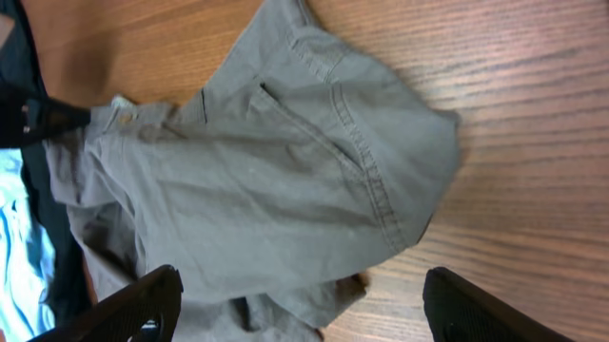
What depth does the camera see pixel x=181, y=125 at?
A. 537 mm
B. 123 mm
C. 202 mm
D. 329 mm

D

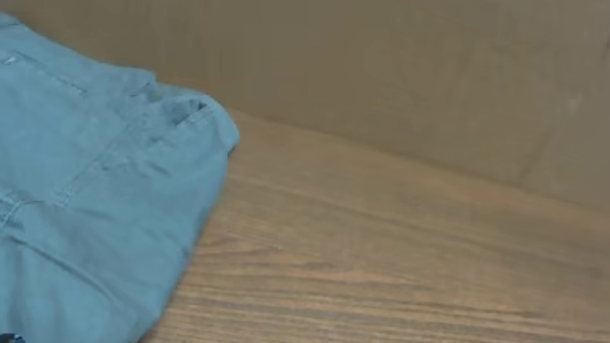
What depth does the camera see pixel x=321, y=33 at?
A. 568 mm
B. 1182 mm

A

